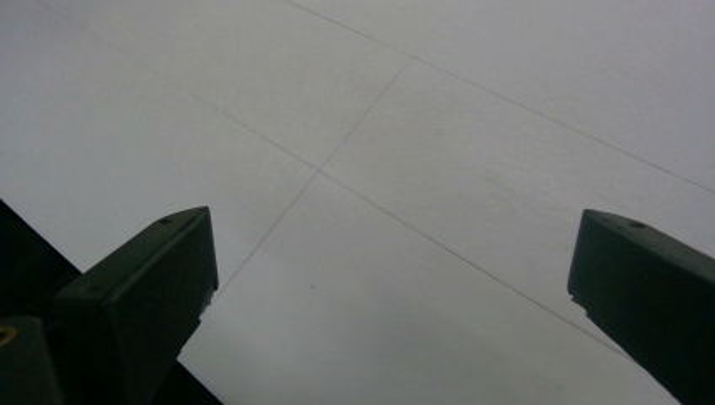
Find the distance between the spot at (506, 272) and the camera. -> around 6.6 in
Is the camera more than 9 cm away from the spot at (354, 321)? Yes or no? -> yes
